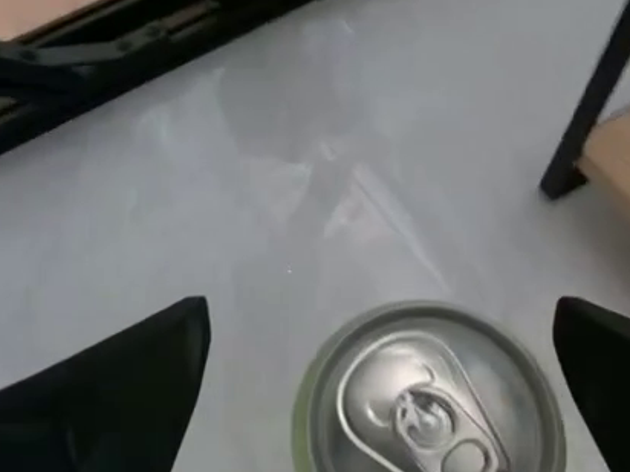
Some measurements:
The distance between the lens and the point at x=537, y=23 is 0.307 meters.
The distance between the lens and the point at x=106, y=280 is 0.275 meters.
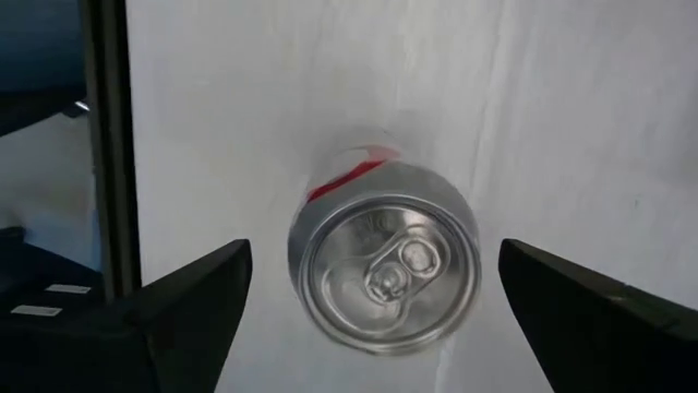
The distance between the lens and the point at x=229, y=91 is 0.215 meters.
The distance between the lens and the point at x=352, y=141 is 0.223 meters.
